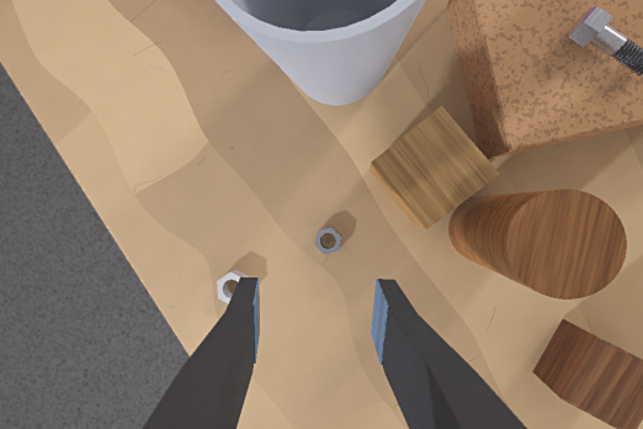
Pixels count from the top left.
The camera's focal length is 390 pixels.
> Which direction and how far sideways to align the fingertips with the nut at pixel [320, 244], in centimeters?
From here, 0.6 cm right.
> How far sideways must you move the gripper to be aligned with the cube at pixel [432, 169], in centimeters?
Close to 5.1 cm right.
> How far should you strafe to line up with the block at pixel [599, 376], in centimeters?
Just about 11.8 cm right.
